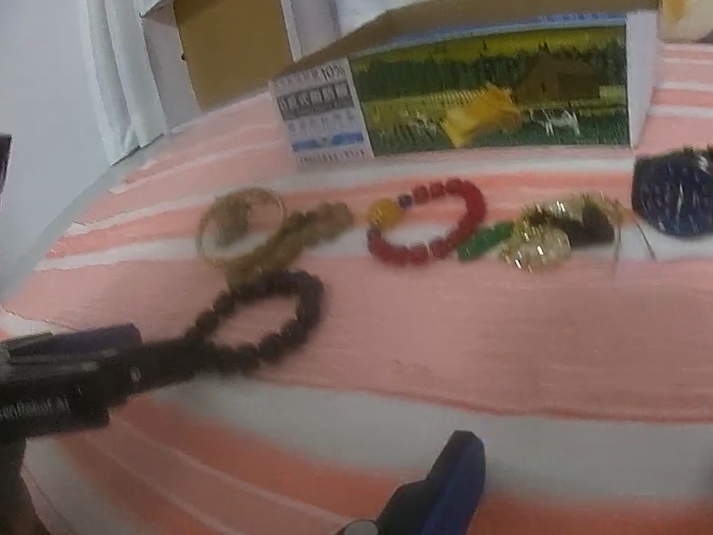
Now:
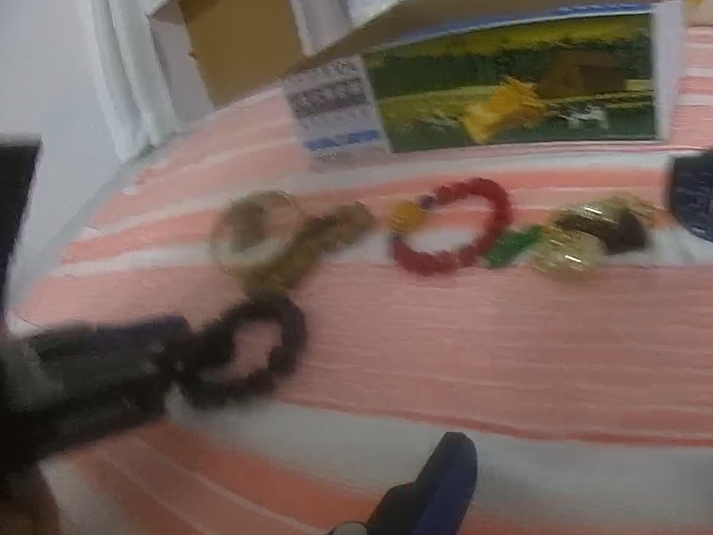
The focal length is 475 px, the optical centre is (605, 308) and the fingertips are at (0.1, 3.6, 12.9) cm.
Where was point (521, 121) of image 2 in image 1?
[498, 126]
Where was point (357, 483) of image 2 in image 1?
[336, 459]
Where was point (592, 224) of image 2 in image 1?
[560, 219]
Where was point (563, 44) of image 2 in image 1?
[541, 53]
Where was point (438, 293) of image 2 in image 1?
[413, 283]
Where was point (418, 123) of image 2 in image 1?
[400, 126]
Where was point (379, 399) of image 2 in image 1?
[356, 380]
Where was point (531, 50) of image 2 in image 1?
[510, 58]
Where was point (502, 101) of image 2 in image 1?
[482, 106]
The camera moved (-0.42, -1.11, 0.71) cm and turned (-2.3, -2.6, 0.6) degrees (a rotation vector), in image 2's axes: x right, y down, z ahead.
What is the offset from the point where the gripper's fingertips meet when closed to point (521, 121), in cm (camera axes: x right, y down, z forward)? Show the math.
Match in image 1: (498, 126)
Lens distortion: too large to triangulate
Depth ≈ 26.4 cm
Right of the camera ≈ -5.0 cm
Down from the camera ≈ -11.2 cm
Offset = (right, down, depth) − fingertips = (-5.0, -11.2, 26.4) − (0.1, 3.6, 12.9) = (-5.1, -14.8, 13.5) cm
Would closing now pinch that exact spot? no
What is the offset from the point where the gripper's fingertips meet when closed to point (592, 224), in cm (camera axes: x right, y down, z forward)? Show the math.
Match in image 1: (560, 219)
Lens distortion: small
With the camera's turn undone = (560, 219) rotated by (2.3, 2.6, -0.6) degrees = (580, 200)
Disparity in y = 200 − 224 = -24 px
Pixels from centre = 200 − 308 = -108 px
Depth = (focal length × move down − pixels from centre × move ahead) / disparity = (475 × (-1.11) − (-108) × 0.71) / (-24) = (-527.25 − (-76.68)) / (-24) = -450.57 / (-24) = 18.8 cm
Right of the camera = (x − centre x) × depth / focal length = (592 − 605) × 18.8 / 475 = -0.5 cm
Down from the camera = (y − centre y) × depth / focal length = (224 − 308) × 18.8 / 475 = -3.3 cm
Offset = (right, down, depth) − fingertips = (-0.5, -3.3, 18.8) − (0.1, 3.6, 12.9) = (-0.6, -6.9, 5.9) cm
Would closing now pinch that exact spot? no
